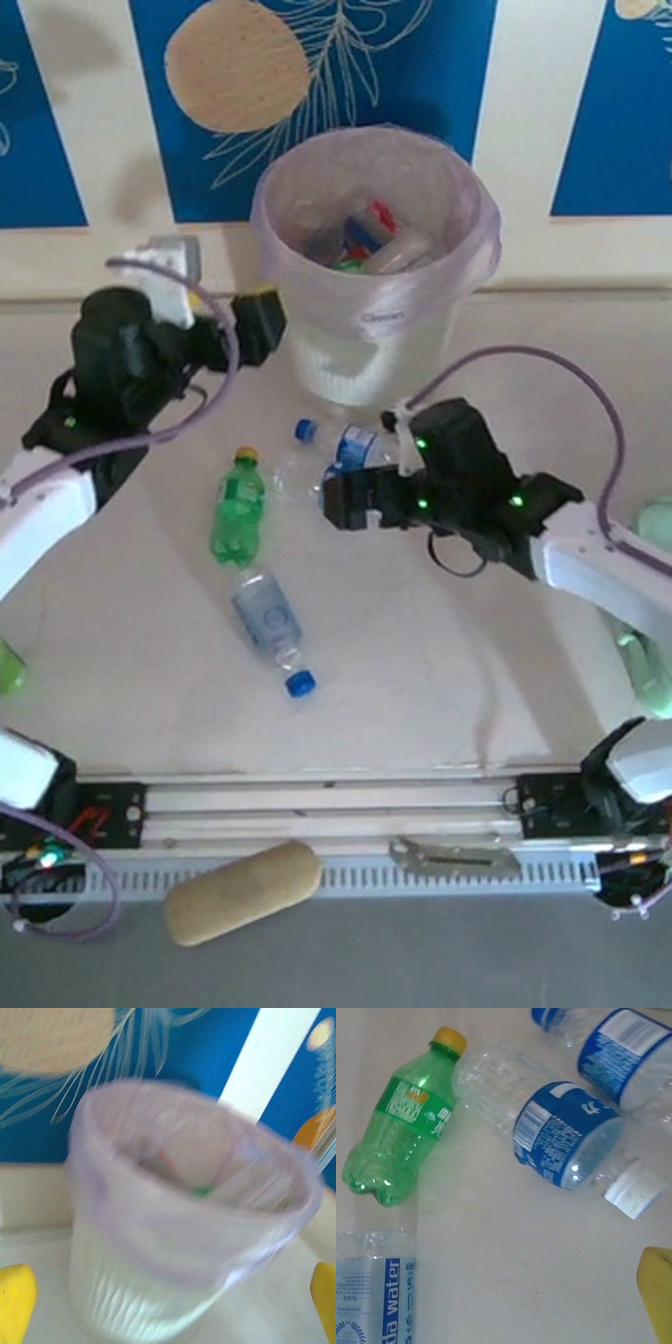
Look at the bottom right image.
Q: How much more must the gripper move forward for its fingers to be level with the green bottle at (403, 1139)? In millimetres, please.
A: roughly 167 mm
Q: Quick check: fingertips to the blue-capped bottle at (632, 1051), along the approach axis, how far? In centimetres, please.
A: roughly 13.2 cm
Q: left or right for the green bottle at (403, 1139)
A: left
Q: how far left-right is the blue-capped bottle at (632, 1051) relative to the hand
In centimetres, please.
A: right 9.3 cm
